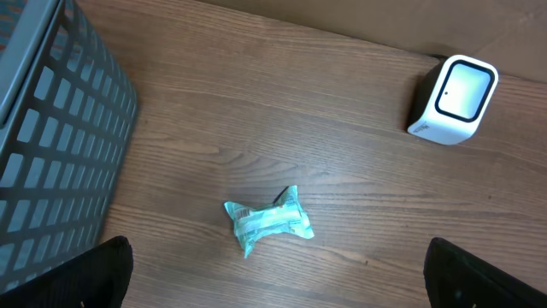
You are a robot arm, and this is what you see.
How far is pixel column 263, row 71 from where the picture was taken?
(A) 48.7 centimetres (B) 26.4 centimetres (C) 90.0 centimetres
(A)
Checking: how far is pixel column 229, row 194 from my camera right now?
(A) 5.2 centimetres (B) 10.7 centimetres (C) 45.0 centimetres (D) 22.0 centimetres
(C)
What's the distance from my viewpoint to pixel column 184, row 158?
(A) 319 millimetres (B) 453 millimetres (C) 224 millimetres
(B)
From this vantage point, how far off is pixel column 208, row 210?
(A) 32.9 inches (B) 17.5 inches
(B)
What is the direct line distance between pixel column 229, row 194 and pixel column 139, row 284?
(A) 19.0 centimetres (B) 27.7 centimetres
(A)
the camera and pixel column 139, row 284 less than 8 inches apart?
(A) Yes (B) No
(B)
